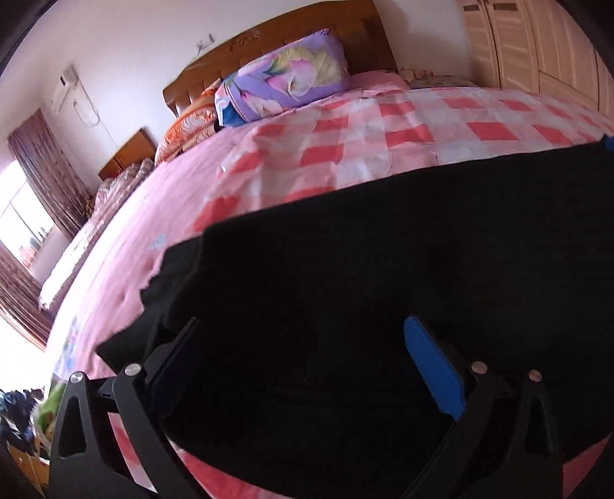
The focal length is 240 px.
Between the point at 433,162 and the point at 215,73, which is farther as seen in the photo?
the point at 215,73

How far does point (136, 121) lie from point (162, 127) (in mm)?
414

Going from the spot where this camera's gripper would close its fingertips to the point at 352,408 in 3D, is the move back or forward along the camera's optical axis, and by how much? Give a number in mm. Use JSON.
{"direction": "back", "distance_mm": 36}

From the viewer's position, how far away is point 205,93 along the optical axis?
4.147 ft

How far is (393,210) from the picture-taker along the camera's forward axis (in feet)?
0.476

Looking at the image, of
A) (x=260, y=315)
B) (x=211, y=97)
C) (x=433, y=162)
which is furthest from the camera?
(x=211, y=97)

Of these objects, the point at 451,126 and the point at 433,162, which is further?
the point at 451,126

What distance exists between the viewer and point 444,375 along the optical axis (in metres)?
0.066

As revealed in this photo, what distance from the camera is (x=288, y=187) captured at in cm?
26.1

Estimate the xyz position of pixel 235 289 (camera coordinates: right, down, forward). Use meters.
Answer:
(-0.045, 0.023, 0.145)

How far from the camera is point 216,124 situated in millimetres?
1156

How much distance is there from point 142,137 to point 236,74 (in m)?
1.768

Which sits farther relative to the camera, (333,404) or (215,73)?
(215,73)

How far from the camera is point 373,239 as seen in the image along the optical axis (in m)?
0.141

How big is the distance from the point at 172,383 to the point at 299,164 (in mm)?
279

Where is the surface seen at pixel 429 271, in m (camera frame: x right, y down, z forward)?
(0.069, 0.010, 0.119)

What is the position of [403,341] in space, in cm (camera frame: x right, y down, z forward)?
(4.9, 4.4, 10.6)

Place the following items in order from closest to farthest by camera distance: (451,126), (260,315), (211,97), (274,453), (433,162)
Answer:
(274,453), (260,315), (433,162), (451,126), (211,97)

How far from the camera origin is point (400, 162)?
21.1cm

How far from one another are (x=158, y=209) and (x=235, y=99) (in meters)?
0.674

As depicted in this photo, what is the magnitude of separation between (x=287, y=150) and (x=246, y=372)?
304mm

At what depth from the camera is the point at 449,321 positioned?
100 millimetres

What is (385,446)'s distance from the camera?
0.076 meters

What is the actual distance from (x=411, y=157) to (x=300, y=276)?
16.9 centimetres

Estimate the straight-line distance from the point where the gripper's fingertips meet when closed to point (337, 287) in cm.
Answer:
2.4

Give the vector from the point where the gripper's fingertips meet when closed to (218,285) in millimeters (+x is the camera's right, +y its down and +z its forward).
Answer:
(-57, -14, 16)

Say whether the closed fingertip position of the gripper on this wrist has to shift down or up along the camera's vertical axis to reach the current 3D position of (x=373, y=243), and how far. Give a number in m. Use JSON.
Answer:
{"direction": "up", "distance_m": 0.041}
